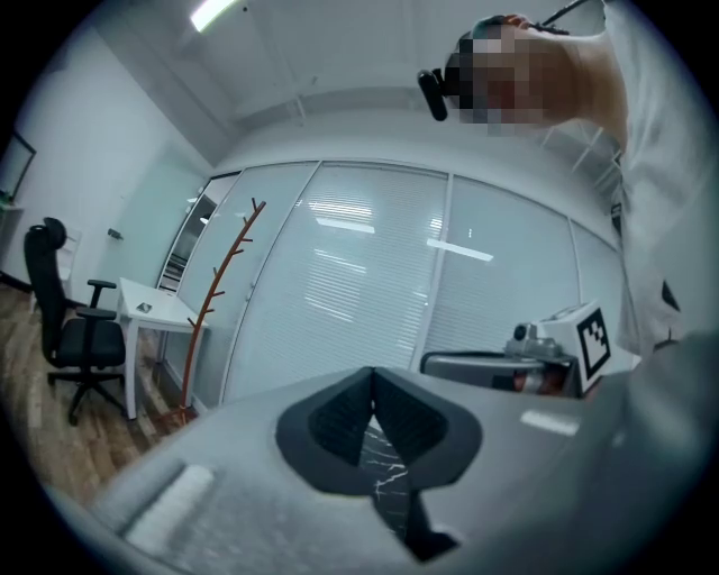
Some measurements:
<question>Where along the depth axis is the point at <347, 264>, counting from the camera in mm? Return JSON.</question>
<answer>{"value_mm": 998}</answer>
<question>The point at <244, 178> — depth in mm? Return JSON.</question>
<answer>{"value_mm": 1489}</answer>
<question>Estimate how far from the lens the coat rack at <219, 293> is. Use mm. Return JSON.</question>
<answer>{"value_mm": 893}</answer>
